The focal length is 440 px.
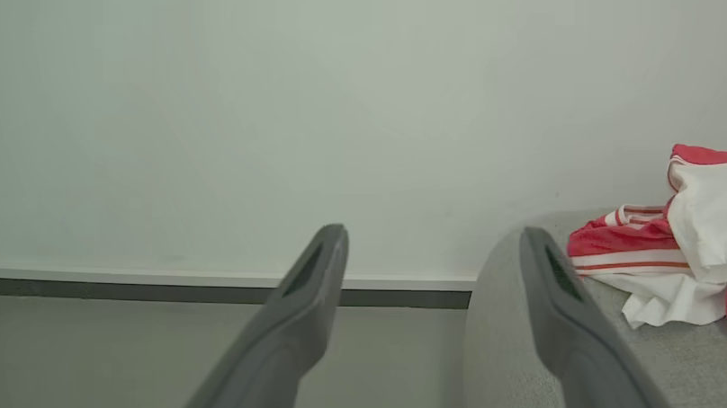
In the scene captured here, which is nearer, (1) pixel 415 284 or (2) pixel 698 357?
(2) pixel 698 357

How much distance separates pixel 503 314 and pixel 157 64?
0.609 meters

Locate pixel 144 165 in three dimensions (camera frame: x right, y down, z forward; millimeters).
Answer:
(-355, -62, 779)

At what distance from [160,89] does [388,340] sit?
21.23 inches

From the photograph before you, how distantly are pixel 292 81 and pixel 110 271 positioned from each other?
0.529 meters

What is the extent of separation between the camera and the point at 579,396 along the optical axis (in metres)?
0.067

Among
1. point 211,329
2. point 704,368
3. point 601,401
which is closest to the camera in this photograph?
point 601,401

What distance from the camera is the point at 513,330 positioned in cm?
34.8

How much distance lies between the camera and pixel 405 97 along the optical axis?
0.655 metres

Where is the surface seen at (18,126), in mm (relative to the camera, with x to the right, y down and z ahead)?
(-550, -125, 780)

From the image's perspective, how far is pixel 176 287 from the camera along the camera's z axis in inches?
34.84

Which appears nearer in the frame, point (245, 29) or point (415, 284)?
point (245, 29)

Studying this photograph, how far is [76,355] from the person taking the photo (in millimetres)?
802

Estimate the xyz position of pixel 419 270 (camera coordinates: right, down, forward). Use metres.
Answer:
(0.101, 0.121, 0.796)

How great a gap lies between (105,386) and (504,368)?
66.8 centimetres

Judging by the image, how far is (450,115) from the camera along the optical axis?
2.152ft

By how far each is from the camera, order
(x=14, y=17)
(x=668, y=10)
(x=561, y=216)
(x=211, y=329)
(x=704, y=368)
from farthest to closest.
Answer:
(x=211, y=329) > (x=14, y=17) > (x=668, y=10) > (x=561, y=216) > (x=704, y=368)

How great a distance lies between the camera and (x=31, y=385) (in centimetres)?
74.7

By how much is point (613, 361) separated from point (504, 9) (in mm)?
608

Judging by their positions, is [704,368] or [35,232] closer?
[704,368]

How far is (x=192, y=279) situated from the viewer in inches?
34.16

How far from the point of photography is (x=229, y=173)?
2.497 ft

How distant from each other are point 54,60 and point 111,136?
0.422ft
